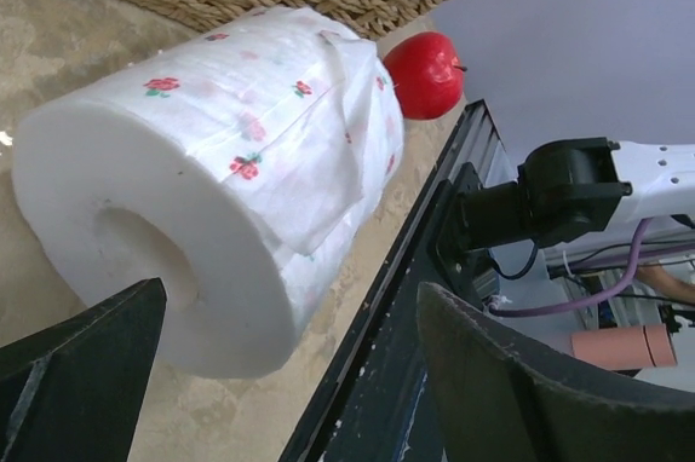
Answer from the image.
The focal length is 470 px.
**Question:** After swapping the glossy apple located at (424, 67) with the cream-wrapped paper towel roll located at (223, 168), is the cream-wrapped paper towel roll located at (223, 168) on the left or right side of the glossy apple located at (424, 67), as seen by the camera?
**Answer:** right

**Question:** In a pixel editor, which arrow, right or left, would you hold to drag a marker placed on the cream-wrapped paper towel roll located at (223, 168) over to the glossy apple located at (424, 67)?
**Answer:** right

**Question:** If the robot must leave behind whichever item appears nearer the top of the photo, which of the glossy apple located at (424, 67) or the cream-wrapped paper towel roll located at (223, 168) does it take?
**Answer:** the cream-wrapped paper towel roll

